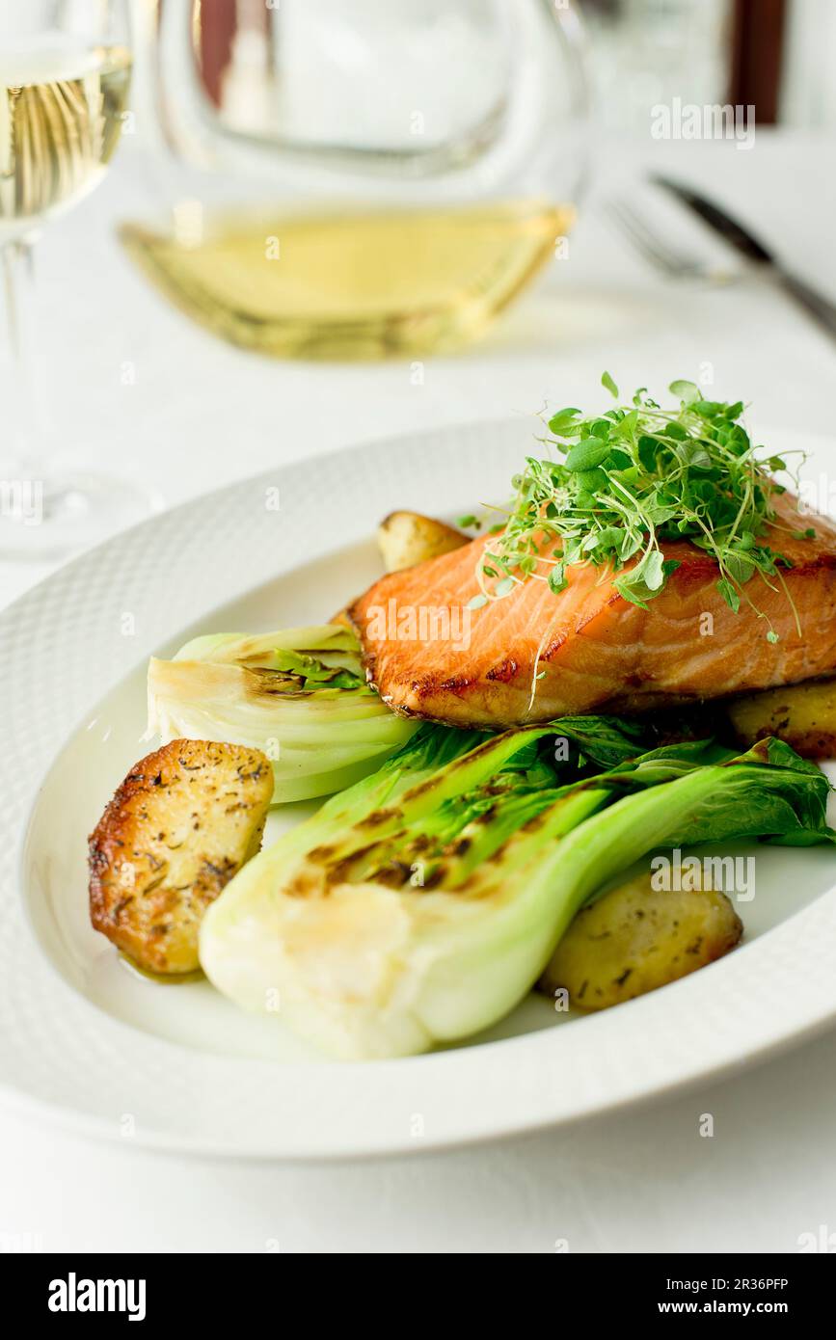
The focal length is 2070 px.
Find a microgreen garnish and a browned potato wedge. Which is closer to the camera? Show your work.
Microgreen garnish: at (642, 501), depth ~ 46.6 cm
Browned potato wedge: at (175, 847), depth ~ 42.0 cm
Compare the depths: 42.0 < 46.6
Answer: browned potato wedge
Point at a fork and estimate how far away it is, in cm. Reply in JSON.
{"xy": [664, 248], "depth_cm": 81.2}
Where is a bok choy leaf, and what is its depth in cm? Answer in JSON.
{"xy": [279, 705], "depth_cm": 46.5}
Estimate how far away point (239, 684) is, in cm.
46.8
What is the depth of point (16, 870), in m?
0.428
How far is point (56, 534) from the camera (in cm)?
60.6
